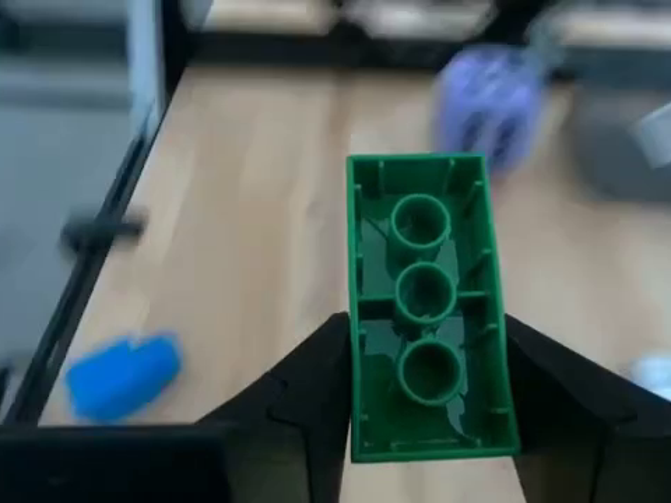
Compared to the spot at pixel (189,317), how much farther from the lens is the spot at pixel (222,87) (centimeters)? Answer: 15.6 cm.
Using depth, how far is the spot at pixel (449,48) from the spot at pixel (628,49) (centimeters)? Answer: 19.4 cm.
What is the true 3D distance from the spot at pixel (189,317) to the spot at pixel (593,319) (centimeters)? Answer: 28.6 cm.
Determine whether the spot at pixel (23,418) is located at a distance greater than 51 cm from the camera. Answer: Nope.
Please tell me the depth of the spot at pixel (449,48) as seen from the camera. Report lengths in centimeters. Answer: 49.6 cm.
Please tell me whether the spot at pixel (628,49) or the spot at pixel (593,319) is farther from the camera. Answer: The spot at pixel (628,49).
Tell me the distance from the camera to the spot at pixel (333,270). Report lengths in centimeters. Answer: 33.8 cm.
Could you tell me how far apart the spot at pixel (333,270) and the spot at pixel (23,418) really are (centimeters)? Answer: 20.7 cm.
